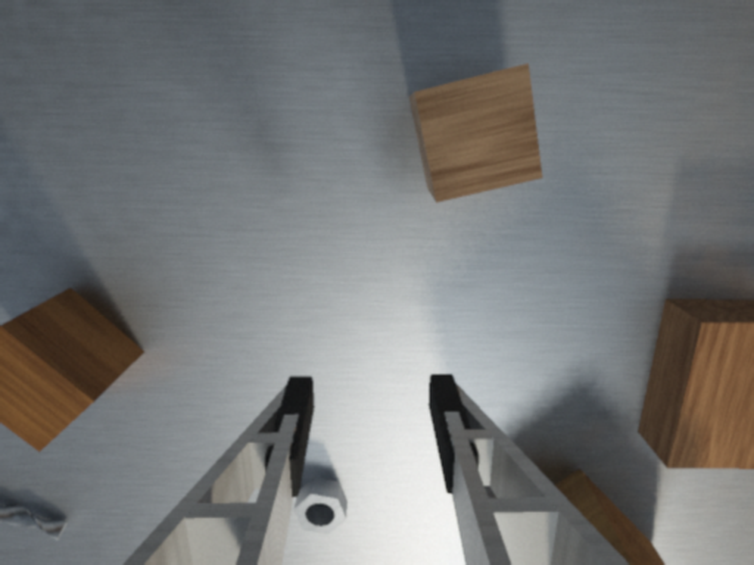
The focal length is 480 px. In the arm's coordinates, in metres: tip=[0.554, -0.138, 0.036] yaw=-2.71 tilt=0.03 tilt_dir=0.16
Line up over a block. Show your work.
Block: pixel (58, 365)
Where the gripper would land: (374, 311)
Error right in the picture ≈ -0.099 m
Error up in the picture ≈ -0.005 m
Picture right, in the arm's axes = (cos(yaw), sin(yaw)) = (cos(-2.71), sin(-2.71)) = (-0.908, -0.418)
Picture up, in the arm's axes = (-sin(yaw), cos(yaw)) = (0.418, -0.908)
Move = error right × picture right + error up × picture up = -0.099 × (-0.908, -0.418) + (-0.005) × (0.418, -0.908) = (0.088, 0.046) m
Goal = tip + move = (0.554, -0.138) + (0.088, 0.046) = (0.642, -0.092) m
Length of the move = √(0.088² + 0.046²) = 0.099 m
Lined up to begin with (within 0.02 m)? 0.099 ≥ 0.02, so no
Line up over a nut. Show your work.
Nut: pixel (317, 514)
Where the gripper would land: (374, 311)
Error right in the picture ≈ -0.025 m
Error up in the picture ≈ -0.092 m
Picture right, in the arm's axes = (cos(yaw), sin(yaw)) = (cos(-2.71), sin(-2.71)) = (-0.908, -0.418)
Picture up, in the arm's axes = (-sin(yaw), cos(yaw)) = (0.418, -0.908)
Move = error right × picture right + error up × picture up = -0.025 × (-0.908, -0.418) + (-0.092) × (0.418, -0.908) = (-0.016, 0.094) m
Goal = tip + move = (0.554, -0.138) + (-0.016, 0.094) = (0.538, -0.044) m
Length of the move = √((-0.016)² + 0.094²) = 0.095 m
Lined up to begin with (within 0.02 m)? 0.095 ≥ 0.02, so no
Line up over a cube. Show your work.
Cube: pixel (477, 133)
Where the gripper would land: (374, 311)
Error right in the picture ≈ 0.029 m
Error up in the picture ≈ 0.065 m
Picture right, in the arm's axes = (cos(yaw), sin(yaw)) = (cos(-2.71), sin(-2.71)) = (-0.908, -0.418)
Picture up, in the arm's axes = (-sin(yaw), cos(yaw)) = (0.418, -0.908)
Move = error right × picture right + error up × picture up = 0.029 × (-0.908, -0.418) + 0.065 × (0.418, -0.908) = (0.001, -0.071) m
Goal = tip + move = (0.554, -0.138) + (0.001, -0.071) = (0.555, -0.209) m
Length of the move = √(0.001² + (-0.071)²) = 0.071 m
Lined up to begin with (within 0.02 m)? 0.071 ≥ 0.02, so no
